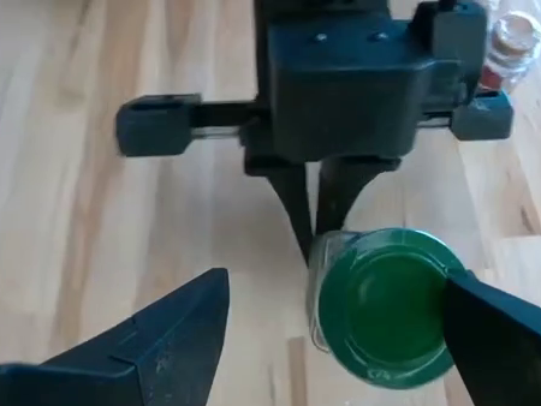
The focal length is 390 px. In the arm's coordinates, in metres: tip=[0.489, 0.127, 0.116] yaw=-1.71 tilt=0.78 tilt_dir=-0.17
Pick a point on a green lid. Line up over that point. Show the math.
Green lid: at (379, 311)
Going straight down, the gripper lands at: (334, 284)
Error right in the image ≈ 0.010 m
Error up in the image ≈ -0.009 m
Image right, in the arm's axes = (cos(yaw), sin(yaw)) = (cos(-1.71), sin(-1.71)) = (-0.139, -0.990)
Image up, in the arm's axes = (-sin(yaw), cos(yaw)) = (0.990, -0.139)
Move = error right × image right + error up × image up = 0.010 × (-0.139, -0.990) + (-0.009) × (0.990, -0.139) = (-0.010, -0.009) m
Goal = tip + move = (0.489, 0.127) + (-0.010, -0.009) = (0.479, 0.118) m
Distance to move = √((-0.010)² + (-0.009)²) = 0.013 m
Lined up already (within 0.02 m)? 0.013 < 0.02, so yes
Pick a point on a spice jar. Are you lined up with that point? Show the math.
Spice jar: at (515, 40)
Going straight down, the gripper lands at: (334, 284)
Error right in the image ≈ 0.128 m
Error up in the image ≈ 0.173 m
Image right, in the arm's axes = (cos(yaw), sin(yaw)) = (cos(-1.71), sin(-1.71)) = (-0.139, -0.990)
Image up, in the arm's axes = (-sin(yaw), cos(yaw)) = (0.990, -0.139)
Move = error right × image right + error up × image up = 0.128 × (-0.139, -0.990) + 0.173 × (0.990, -0.139) = (0.153, -0.151) m
Goal = tip + move = (0.489, 0.127) + (0.153, -0.151) = (0.642, -0.024) m
Distance to move = √(0.153² + (-0.151)²) = 0.215 m
Lined up (within 0.02 m)? 0.215 ≥ 0.02, so no
